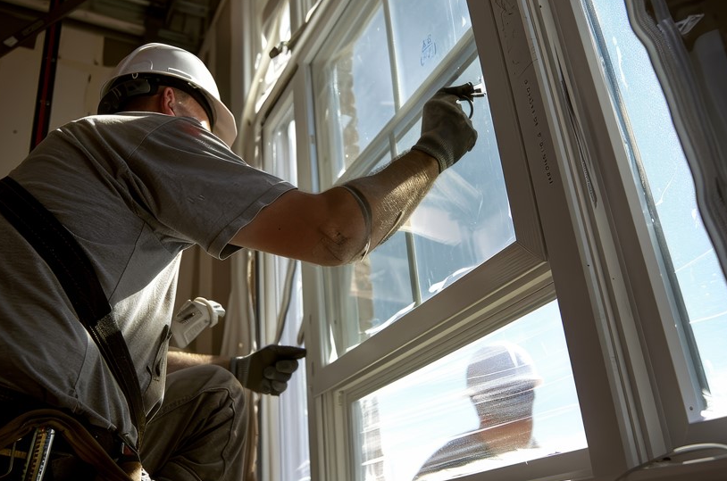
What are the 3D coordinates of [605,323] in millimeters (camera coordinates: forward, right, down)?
(835, 305, 105)

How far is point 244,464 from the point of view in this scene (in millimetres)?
1997

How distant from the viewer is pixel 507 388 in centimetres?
111

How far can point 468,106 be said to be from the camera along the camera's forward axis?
129 centimetres

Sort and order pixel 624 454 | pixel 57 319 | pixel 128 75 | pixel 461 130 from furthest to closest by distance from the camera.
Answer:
pixel 128 75 → pixel 461 130 → pixel 57 319 → pixel 624 454

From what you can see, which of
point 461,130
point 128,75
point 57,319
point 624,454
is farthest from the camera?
point 128,75

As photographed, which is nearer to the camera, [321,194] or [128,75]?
[321,194]

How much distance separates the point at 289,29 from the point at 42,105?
1.36 metres

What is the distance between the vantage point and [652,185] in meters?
0.88

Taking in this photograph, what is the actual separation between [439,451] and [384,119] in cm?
81

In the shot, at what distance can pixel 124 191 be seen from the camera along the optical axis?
1.15 metres

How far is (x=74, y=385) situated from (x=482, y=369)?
68 centimetres

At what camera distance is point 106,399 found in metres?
1.06

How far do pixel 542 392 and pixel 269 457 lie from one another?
1.31m

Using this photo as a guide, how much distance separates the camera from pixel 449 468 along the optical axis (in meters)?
1.21

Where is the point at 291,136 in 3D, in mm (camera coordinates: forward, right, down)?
(2439, -271, -394)

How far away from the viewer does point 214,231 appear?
1092mm

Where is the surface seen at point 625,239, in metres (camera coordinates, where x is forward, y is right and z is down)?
(0.87, 0.34, 0.00)

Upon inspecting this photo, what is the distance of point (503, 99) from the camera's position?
108 cm

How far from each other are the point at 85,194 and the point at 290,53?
48.5 inches

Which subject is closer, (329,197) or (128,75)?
(329,197)

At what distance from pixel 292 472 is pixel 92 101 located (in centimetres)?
208

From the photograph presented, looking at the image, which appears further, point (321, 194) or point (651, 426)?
point (321, 194)
